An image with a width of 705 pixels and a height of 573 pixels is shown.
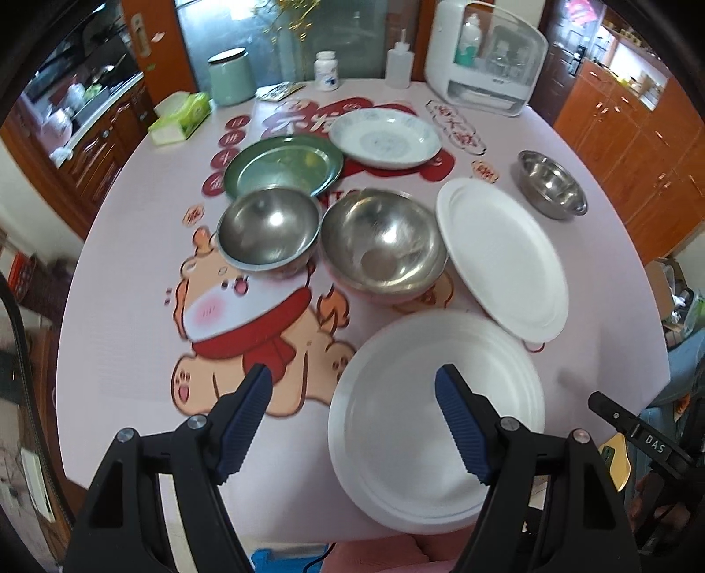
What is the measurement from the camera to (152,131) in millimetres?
379

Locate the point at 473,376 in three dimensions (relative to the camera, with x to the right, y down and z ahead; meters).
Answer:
(0.126, 0.080, 0.251)

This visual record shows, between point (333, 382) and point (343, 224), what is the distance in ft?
0.50

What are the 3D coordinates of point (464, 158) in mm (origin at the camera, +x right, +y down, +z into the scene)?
(198, -245, 396)

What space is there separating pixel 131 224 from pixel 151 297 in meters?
0.17

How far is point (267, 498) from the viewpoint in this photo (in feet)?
0.66

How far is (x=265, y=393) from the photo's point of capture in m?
0.11

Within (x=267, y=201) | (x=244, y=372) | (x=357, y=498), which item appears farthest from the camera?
(x=267, y=201)

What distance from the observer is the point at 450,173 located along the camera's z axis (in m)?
0.38

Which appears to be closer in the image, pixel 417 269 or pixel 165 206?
pixel 417 269

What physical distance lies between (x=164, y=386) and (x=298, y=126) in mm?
470

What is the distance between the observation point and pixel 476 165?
1.280 feet

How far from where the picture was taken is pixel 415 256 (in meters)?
0.26

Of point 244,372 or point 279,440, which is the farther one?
point 244,372

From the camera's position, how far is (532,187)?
32.0cm

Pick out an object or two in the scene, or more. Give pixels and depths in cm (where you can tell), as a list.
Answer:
- green metal plate (284, 165): 36.1 cm
- patterned white dish (385, 139): 39.5 cm
- tissue box (180, 117): 38.1 cm
- white appliance (484, 57)
- mint canister (229, 74)

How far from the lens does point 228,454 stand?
66mm

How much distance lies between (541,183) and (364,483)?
1.754 feet
